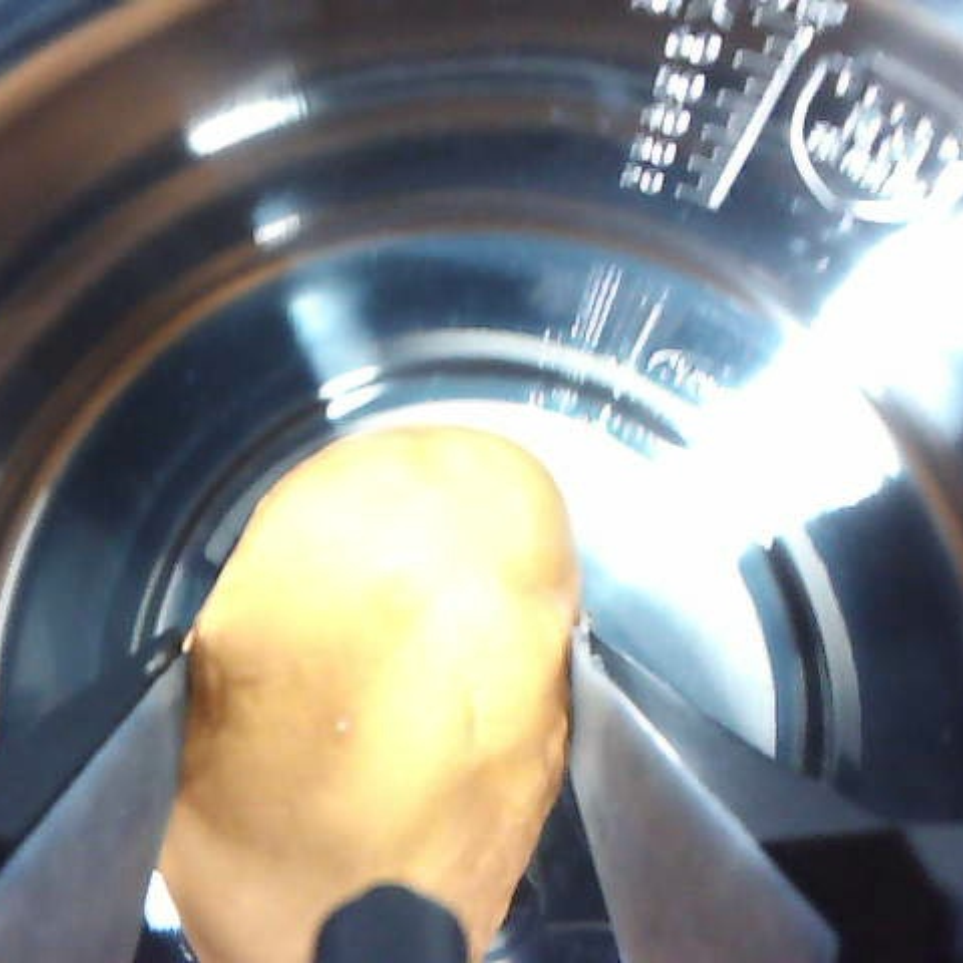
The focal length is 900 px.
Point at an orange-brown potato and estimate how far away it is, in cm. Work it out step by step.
Pixel: (392, 643)
Edges: (192, 674), (567, 729)
Size in the image = √((567 − 192)² + (729 − 674)²) = 379 px
True size ≈ 5.5 cm
Distance from the camera = focal length × true size ÷ size in the image = 900 × 5.5 ÷ 379 = 13.1 cm
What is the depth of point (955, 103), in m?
0.12
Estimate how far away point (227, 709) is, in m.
0.13
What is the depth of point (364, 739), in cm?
12.2
